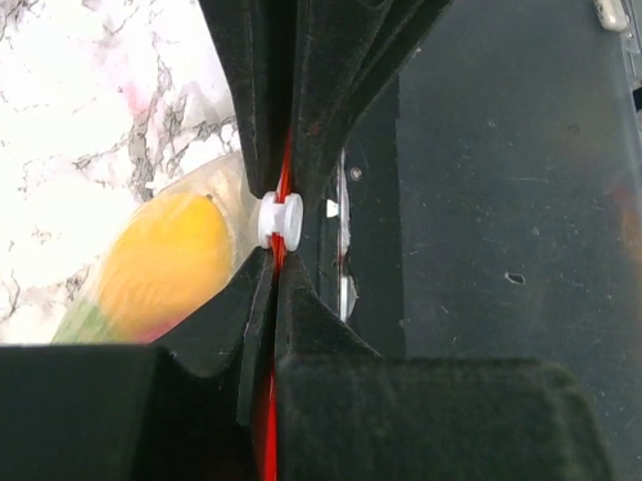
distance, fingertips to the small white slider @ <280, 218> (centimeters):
2.1
